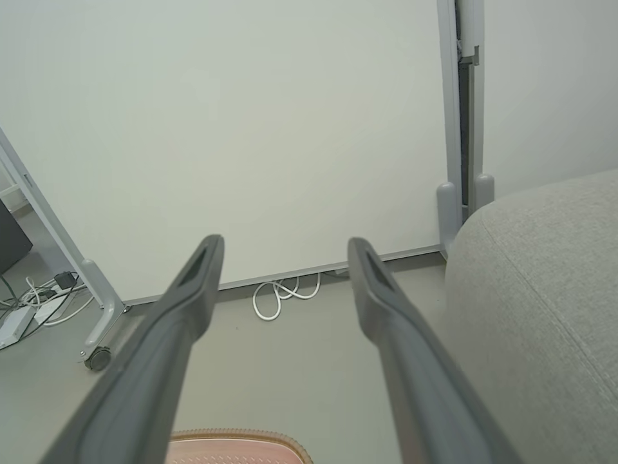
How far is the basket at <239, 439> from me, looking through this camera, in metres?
It's about 0.427 m away.

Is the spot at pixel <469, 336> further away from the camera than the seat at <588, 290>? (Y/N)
Y

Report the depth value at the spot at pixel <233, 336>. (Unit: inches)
About 31.8 in.

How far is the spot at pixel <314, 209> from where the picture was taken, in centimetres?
The depth is 76.0 cm.

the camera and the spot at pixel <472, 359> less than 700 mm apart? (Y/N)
Y

